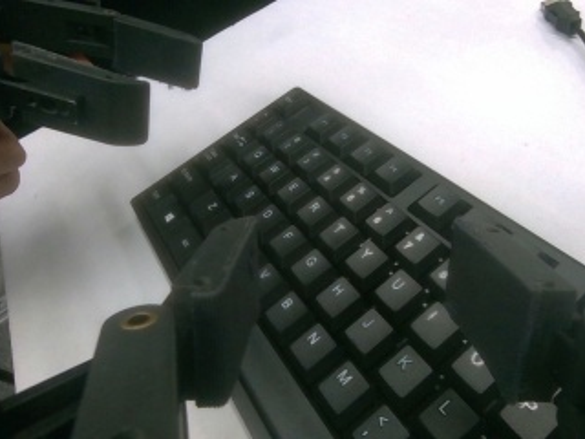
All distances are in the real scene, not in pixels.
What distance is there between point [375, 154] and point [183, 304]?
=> 14.6 centimeters
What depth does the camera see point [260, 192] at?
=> 20.3 centimeters
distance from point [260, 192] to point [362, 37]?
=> 18.4 centimeters
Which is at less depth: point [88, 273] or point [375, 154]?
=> Point [375, 154]
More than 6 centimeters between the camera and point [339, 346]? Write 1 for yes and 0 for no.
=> 1
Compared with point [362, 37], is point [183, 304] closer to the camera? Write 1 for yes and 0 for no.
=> 1
